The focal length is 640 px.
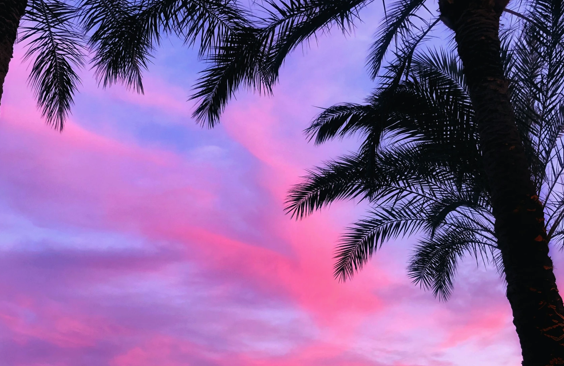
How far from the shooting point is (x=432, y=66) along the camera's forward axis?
11.6 metres

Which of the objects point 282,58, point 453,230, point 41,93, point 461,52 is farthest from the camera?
point 453,230

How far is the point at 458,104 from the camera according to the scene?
392 inches

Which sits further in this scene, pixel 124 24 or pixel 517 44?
pixel 517 44

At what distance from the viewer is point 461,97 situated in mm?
10419

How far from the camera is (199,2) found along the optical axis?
898 centimetres

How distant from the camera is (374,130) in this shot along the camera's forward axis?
9.19m

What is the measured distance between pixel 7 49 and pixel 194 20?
3.30 meters

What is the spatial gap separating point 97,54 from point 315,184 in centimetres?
482

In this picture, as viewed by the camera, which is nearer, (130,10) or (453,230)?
(130,10)

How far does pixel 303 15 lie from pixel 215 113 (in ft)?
6.78

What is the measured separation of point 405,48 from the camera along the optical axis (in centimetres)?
968

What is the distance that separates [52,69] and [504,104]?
23.8ft

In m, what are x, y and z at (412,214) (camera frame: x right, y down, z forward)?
(2.63, 0.64, 13.00)

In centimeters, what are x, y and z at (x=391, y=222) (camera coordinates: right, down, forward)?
(223, 81, 1315)

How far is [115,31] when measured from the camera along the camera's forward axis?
940 centimetres

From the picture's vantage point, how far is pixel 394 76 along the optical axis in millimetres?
9404

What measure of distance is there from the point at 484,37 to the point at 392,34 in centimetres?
215

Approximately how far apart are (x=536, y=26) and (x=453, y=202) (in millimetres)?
4090

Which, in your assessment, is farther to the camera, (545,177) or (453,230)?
(453,230)

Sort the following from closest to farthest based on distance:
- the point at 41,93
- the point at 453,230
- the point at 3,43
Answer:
the point at 3,43
the point at 41,93
the point at 453,230

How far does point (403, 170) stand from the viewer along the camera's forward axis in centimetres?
1148

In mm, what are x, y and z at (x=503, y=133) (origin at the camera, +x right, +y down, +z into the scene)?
(2322, -521, 6761)
